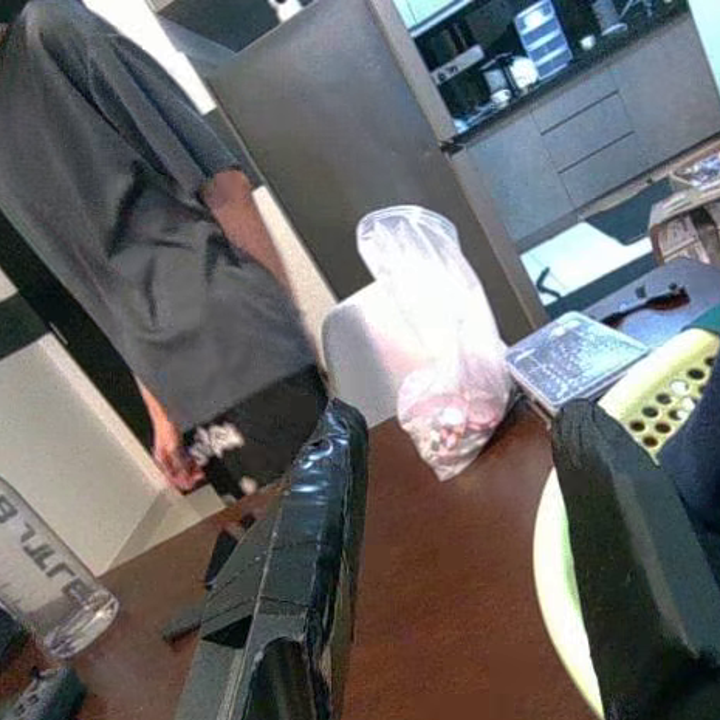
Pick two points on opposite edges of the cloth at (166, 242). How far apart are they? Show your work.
Real size ≈ 59.4 cm
Edge pixels: (3, 41), (278, 380)
Apparent size = √((278 − 3)² + (380 − 41)²) = 437 px
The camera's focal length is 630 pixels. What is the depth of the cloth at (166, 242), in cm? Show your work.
Depth = focal length × real size / apparent size = 630 × 59.4 / 437 = 85.6 cm
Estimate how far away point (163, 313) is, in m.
0.902
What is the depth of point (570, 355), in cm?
53.4
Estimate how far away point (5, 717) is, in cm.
49.7
